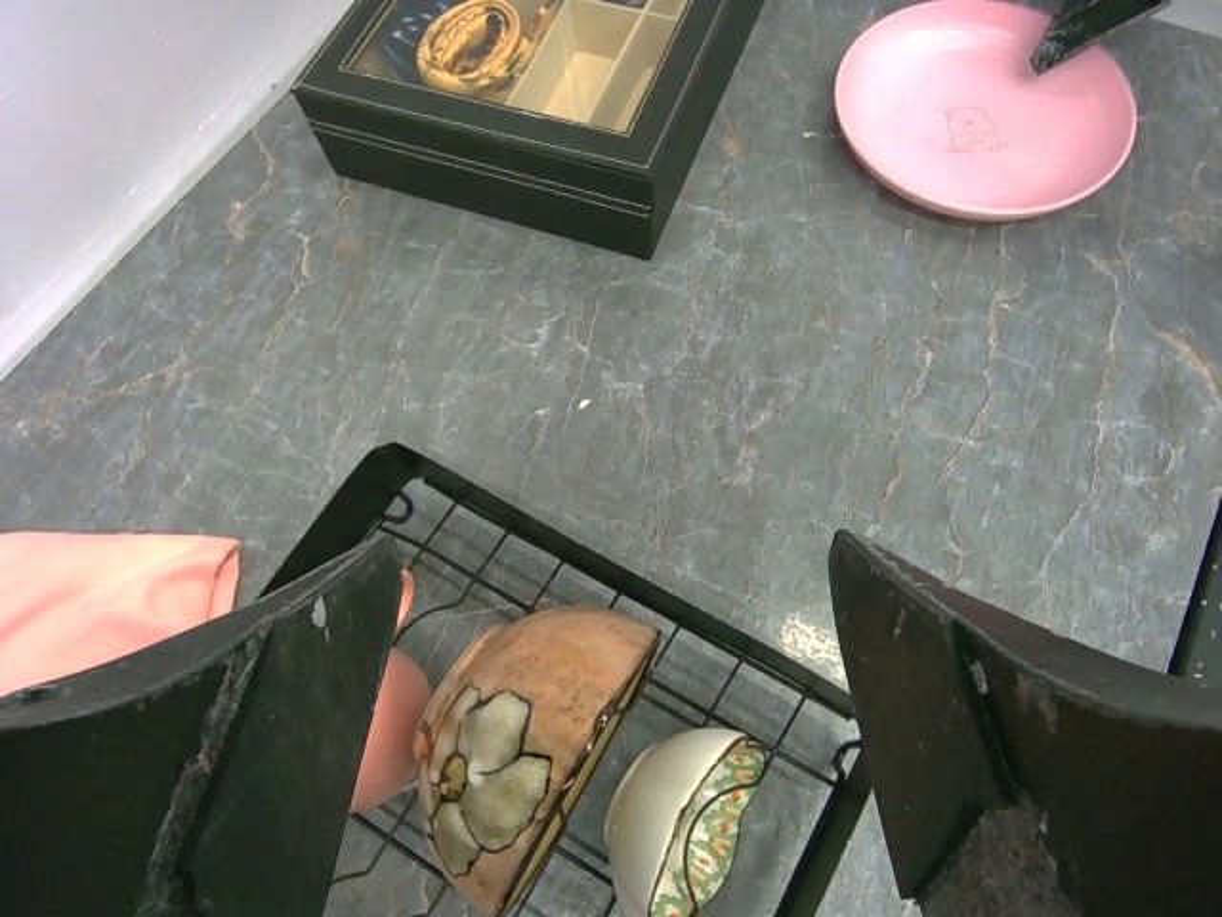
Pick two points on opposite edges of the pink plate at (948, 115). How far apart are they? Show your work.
Real size ≈ 19.8 cm
Edges: (837, 110), (1135, 110)
Apparent size = 1135 - 837 = 298 px
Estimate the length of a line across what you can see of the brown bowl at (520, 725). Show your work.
Real size ≈ 10.8 cm
Edges: (441, 867), (582, 609)
Apparent size = sqrt((582 - 441)^2 + (867 - 609)^2) = 294 px
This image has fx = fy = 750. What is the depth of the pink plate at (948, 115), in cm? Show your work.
Distance = focal length * real size / apparent size = 750 * 19.8 / 298 = 49.8 cm
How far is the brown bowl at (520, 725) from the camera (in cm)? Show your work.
Distance = focal length * real size / apparent size = 750 * 10.8 / 294 = 27.6 cm
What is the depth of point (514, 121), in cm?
45.3
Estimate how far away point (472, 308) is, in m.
0.497
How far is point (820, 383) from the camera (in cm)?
46.3
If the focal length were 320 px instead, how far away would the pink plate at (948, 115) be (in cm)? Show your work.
Distance = focal length * real size / apparent size = 320 * 19.8 / 298 = 21.3 cm
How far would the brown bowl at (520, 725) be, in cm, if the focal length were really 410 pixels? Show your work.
Distance = focal length * real size / apparent size = 410 * 10.8 / 294 = 15.1 cm
